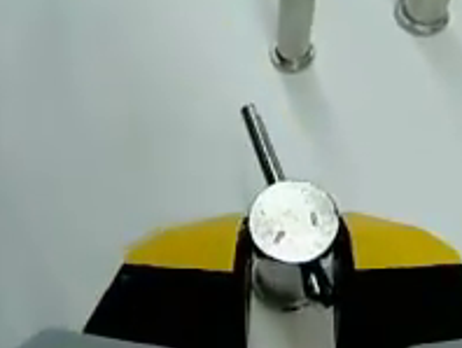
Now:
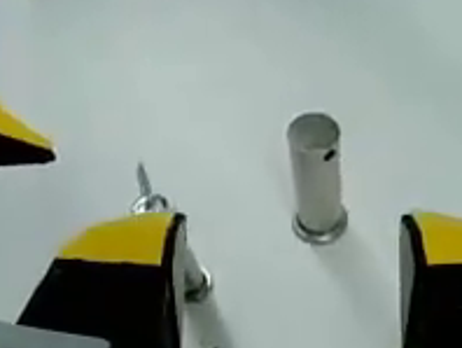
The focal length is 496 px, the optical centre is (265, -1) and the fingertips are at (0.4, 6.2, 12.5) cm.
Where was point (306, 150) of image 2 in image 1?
out of view
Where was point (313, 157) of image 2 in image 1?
out of view
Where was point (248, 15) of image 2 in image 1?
out of view
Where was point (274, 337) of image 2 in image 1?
[363, 121]
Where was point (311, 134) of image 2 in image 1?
out of view
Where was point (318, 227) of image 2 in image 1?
[423, 17]
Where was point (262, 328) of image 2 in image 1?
[353, 109]
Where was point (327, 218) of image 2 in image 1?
[437, 8]
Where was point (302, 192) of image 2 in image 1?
out of view
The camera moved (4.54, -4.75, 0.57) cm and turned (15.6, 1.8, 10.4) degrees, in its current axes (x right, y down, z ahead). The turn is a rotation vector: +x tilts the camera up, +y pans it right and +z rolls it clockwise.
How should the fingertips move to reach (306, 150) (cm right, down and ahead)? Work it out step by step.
Match in image 1: out of view, so can't triangulate
Estimated depth ≈ 17.5 cm
Right of the camera ≈ 1.5 cm
Down from the camera ≈ 5.5 cm
Offset = (right, down, depth) - fingertips = (1.5, 5.5, 17.5) - (0.4, 6.2, 12.5) = (1.1, -0.7, 5.0) cm
Between the fingers? no
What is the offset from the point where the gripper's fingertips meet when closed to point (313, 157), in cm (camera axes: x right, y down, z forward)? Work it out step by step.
Match in image 1: out of view, so can't triangulate
Estimated depth ≈ 17.5 cm
Right of the camera ≈ 1.8 cm
Down from the camera ≈ 5.8 cm
Offset = (right, down, depth) - fingertips = (1.8, 5.8, 17.5) - (0.4, 6.2, 12.5) = (1.4, -0.4, 5.0) cm
Between the fingers? no
